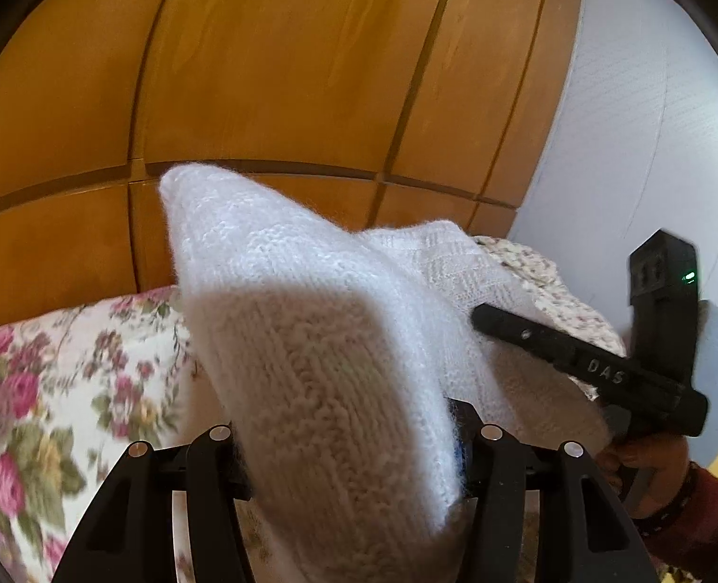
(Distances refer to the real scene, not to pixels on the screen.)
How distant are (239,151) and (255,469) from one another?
0.339 meters

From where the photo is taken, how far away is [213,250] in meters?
0.095

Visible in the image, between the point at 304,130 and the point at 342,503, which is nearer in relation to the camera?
the point at 342,503

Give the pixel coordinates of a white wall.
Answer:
(640, 131)

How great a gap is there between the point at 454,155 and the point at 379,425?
618 millimetres

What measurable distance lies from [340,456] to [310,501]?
0.016 meters

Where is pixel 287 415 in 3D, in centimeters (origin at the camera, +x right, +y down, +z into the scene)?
(-1.9, 3.3, 7.0)

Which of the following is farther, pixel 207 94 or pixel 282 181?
pixel 282 181

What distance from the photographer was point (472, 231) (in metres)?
0.804

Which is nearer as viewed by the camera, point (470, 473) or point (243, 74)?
point (470, 473)

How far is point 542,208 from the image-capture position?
90.0 cm

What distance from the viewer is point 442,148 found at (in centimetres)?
51.7

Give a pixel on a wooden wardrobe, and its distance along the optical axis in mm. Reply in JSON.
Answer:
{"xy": [271, 84], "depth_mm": 269}

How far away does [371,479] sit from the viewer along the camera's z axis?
0.062 m

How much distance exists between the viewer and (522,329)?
14.4 centimetres

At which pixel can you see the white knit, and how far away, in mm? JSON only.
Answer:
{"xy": [309, 320], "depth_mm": 83}

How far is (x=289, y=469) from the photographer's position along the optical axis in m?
0.064

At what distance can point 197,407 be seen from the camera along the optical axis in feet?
0.581

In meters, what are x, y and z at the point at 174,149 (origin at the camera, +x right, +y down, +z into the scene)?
(-0.201, -0.159, 0.246)

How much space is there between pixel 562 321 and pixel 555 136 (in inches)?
28.90
